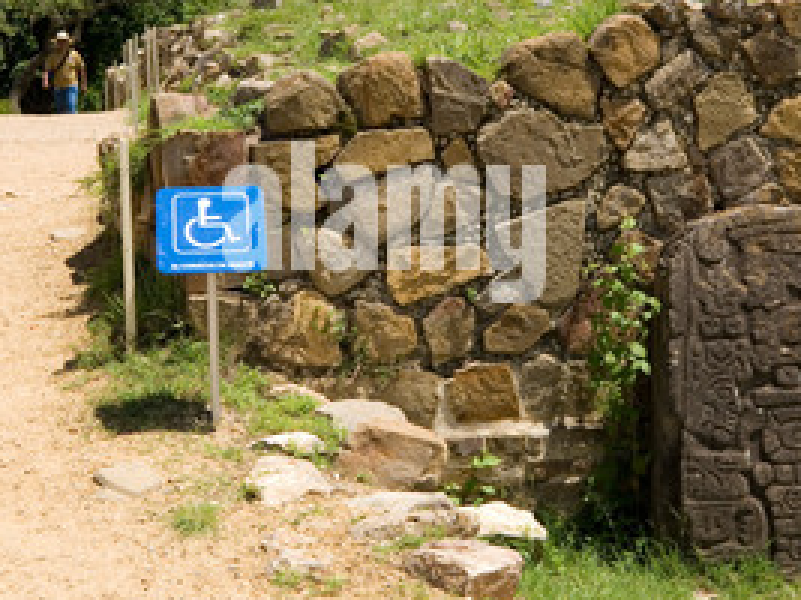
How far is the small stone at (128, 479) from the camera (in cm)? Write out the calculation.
Edges: (93, 479), (165, 479)
Actual size ≈ 30.2 cm
Apparent size = 165 - 93 = 72 px
Focal length ≈ 1220 px
Distance = focal length × actual size / apparent size = 1220 × 30.2 / 72 = 511.7 cm
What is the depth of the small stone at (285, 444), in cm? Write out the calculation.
Edges: (254, 441), (326, 450)
Actual size ≈ 33.1 cm
Apparent size = √((326 - 254)² + (450 - 441)²) = 73 px
Distance = focal length × actual size / apparent size = 1220 × 33.1 / 73 = 553.2 cm
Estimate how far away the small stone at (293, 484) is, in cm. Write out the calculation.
Edges: (246, 492), (325, 473)
Actual size ≈ 34.2 cm
Apparent size = √((325 - 246)² + (492 - 473)²) = 81 px
Distance = focal length × actual size / apparent size = 1220 × 34.2 / 81 = 515.1 cm
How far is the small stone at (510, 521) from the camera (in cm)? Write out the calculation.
Edges: (474, 521), (546, 528)
Actual size ≈ 32.4 cm
Apparent size = √((546 - 474)² + (528 - 521)²) = 72 px
Distance = focal length × actual size / apparent size = 1220 × 32.4 / 72 = 549.0 cm
